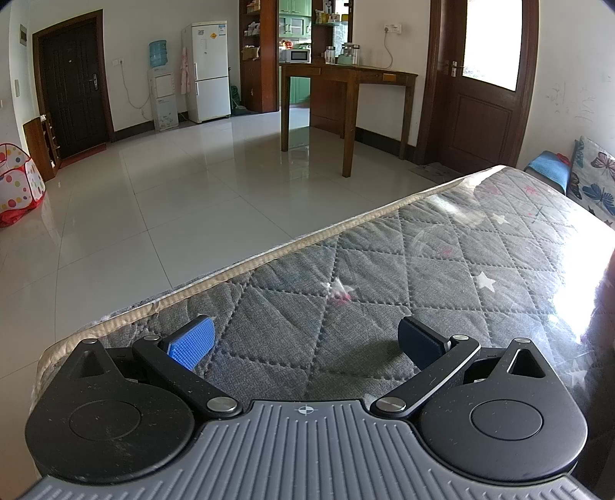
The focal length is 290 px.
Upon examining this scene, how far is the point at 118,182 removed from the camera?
6.268 ft

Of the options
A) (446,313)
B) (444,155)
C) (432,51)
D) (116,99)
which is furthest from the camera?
(116,99)

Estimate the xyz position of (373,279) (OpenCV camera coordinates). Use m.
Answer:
(0.057, 0.019, 0.236)

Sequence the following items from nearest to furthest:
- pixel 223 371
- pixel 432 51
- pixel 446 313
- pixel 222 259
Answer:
1. pixel 223 371
2. pixel 446 313
3. pixel 222 259
4. pixel 432 51

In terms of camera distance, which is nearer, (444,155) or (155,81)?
(444,155)

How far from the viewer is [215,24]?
269.3 centimetres

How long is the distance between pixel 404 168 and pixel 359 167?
383 millimetres

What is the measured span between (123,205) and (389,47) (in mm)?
2391

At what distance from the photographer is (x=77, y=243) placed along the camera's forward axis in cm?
131.6

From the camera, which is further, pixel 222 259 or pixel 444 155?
pixel 444 155

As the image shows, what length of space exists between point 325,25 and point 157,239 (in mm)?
2874

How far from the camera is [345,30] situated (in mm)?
2442

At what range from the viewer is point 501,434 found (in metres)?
0.042

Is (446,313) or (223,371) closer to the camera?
(223,371)

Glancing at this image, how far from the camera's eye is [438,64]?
1.728 m

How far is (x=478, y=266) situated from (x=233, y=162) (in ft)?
7.083

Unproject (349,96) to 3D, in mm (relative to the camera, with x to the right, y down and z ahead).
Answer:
(288, -1000, 1623)

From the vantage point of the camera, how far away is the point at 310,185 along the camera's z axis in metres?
1.861

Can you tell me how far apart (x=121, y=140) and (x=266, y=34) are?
238.6 cm

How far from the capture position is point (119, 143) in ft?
9.343

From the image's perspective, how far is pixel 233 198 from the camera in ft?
5.514

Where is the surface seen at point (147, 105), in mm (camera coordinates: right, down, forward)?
(-2009, -1929, 2984)

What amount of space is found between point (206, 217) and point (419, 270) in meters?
1.434
